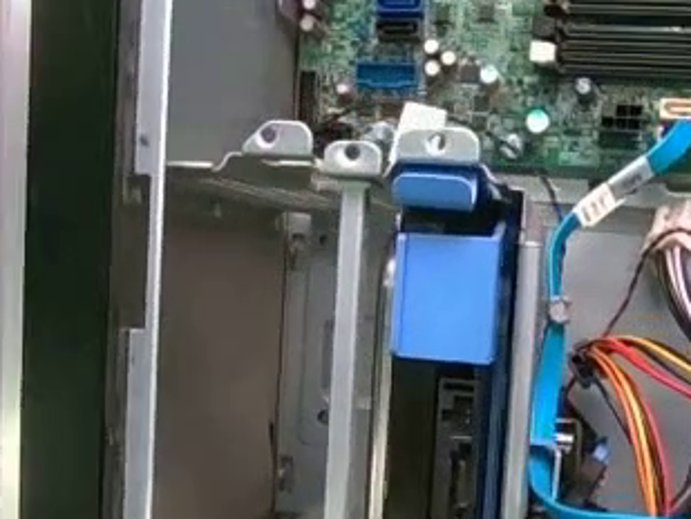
Check whether the disk near [446, 318] lies at a greater depth than the surface at [573, 430].
Answer:
No.
Which is closer: the surface at [311, 30], the surface at [213, 372]?
Answer:
The surface at [213, 372].
Which is farther from the spot the photo was taken from, the surface at [1, 329] or the surface at [34, 86]?
Answer:
The surface at [1, 329].
Which has the lower depth value, the surface at [508, 27] or the surface at [461, 236]?
Answer:
The surface at [461, 236].
